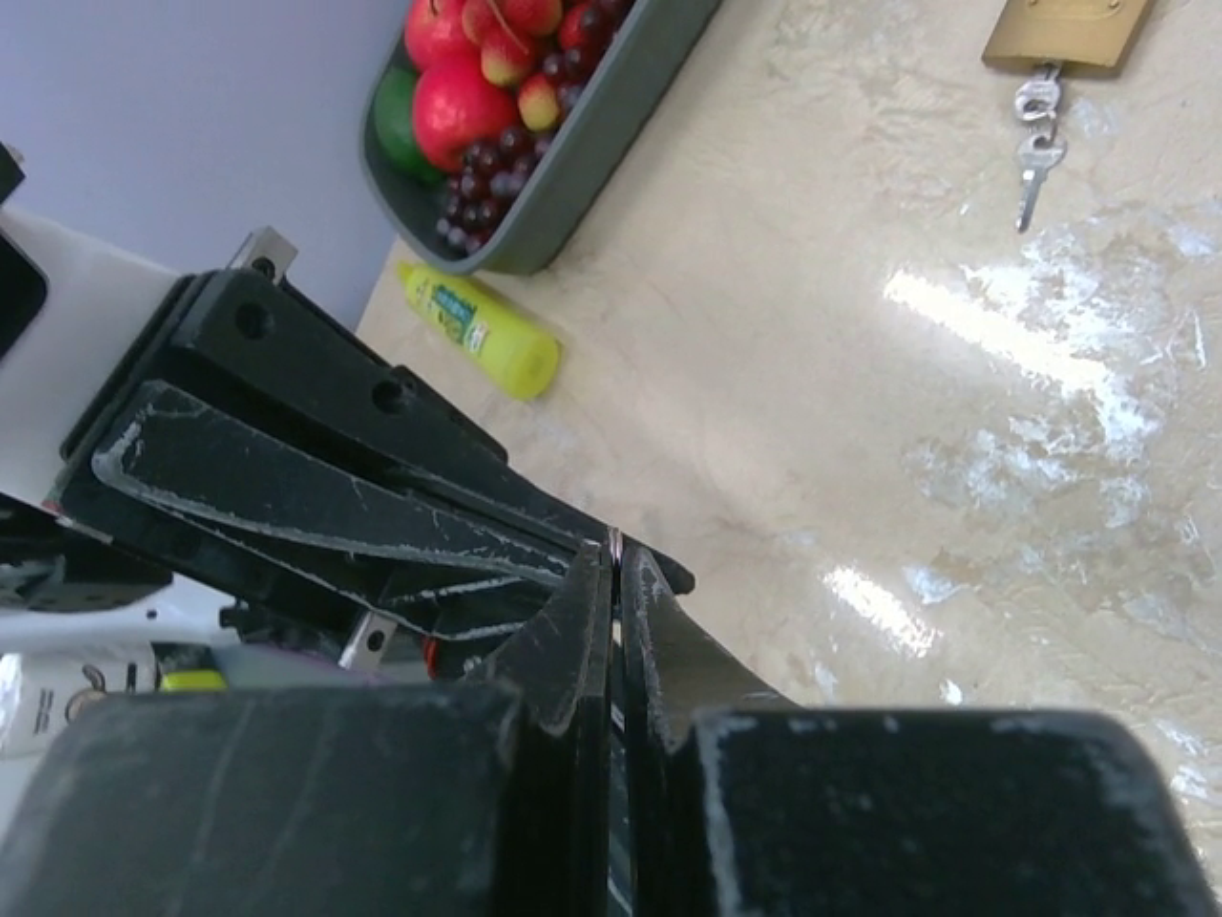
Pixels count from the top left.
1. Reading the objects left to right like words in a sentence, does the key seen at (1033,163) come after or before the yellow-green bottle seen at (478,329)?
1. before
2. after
2
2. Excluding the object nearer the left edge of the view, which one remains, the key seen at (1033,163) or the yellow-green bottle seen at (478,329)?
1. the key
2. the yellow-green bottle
1
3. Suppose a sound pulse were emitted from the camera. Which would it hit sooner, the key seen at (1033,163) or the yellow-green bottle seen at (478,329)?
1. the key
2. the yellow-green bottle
1
